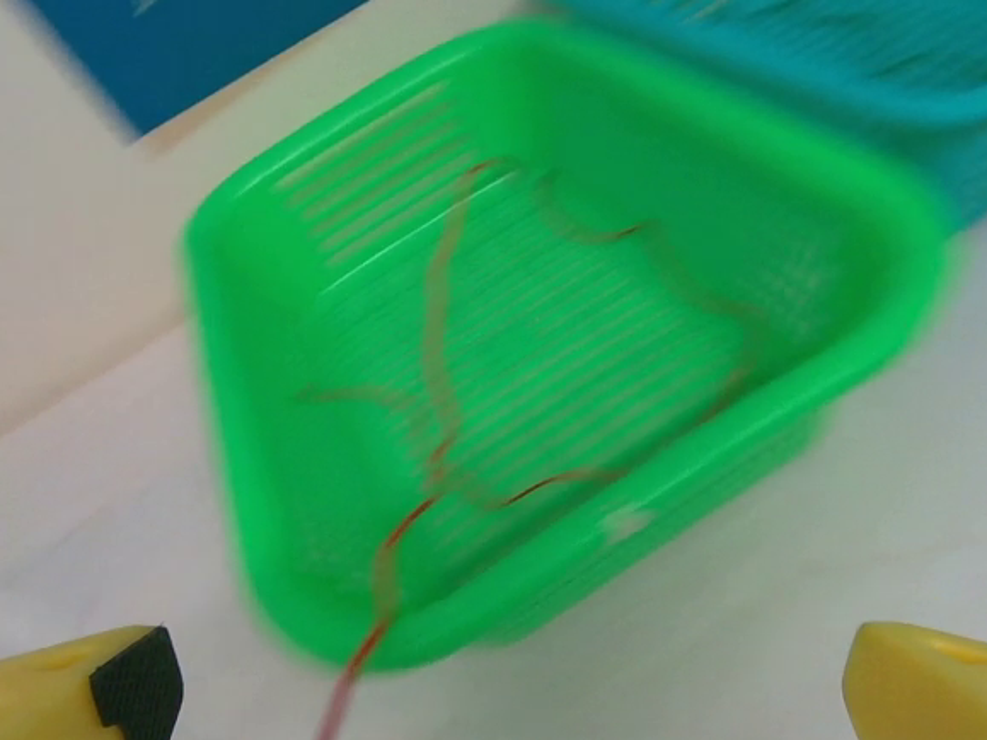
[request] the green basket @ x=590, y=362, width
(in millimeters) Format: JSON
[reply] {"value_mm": 261}
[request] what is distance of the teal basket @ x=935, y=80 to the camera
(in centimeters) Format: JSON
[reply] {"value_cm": 38.8}
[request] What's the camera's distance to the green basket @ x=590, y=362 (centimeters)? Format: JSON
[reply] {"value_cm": 35.3}
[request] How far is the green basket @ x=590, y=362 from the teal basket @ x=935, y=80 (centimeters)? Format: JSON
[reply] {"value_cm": 26.8}
